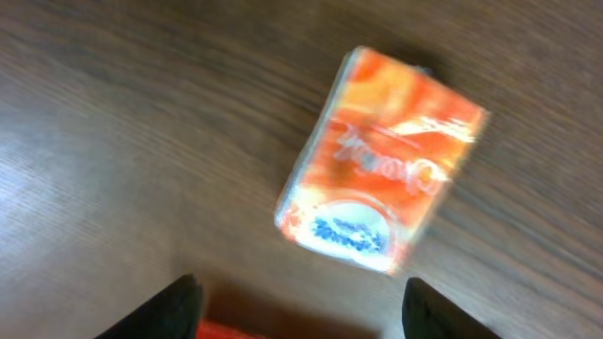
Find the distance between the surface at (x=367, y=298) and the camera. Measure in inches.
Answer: 6.4
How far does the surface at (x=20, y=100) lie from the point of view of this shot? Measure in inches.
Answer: 6.0
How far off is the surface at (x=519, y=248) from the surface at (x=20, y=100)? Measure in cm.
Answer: 23.9
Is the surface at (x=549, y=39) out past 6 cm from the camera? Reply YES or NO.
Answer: YES
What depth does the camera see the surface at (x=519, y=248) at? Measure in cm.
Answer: 15.5
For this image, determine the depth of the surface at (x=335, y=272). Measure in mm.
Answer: 161
